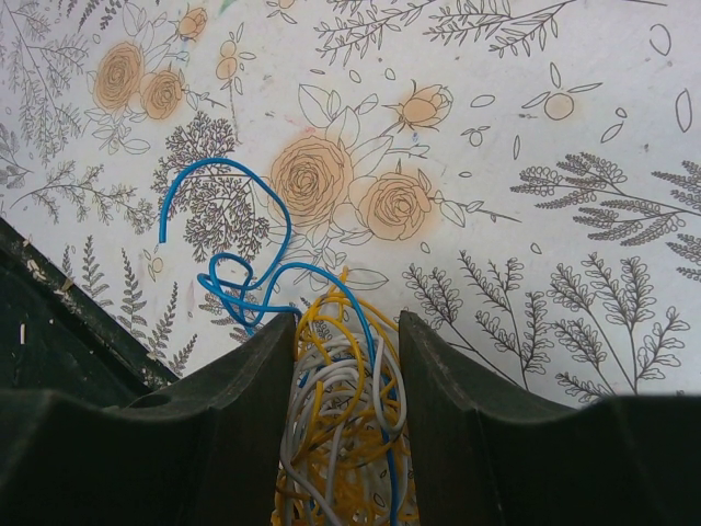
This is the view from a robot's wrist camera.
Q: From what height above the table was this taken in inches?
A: about 6.0 inches
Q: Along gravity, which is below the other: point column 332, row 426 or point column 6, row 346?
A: point column 6, row 346
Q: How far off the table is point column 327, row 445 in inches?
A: about 0.9 inches
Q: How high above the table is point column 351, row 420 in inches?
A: about 0.8 inches
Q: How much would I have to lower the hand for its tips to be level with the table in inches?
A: about 0.7 inches
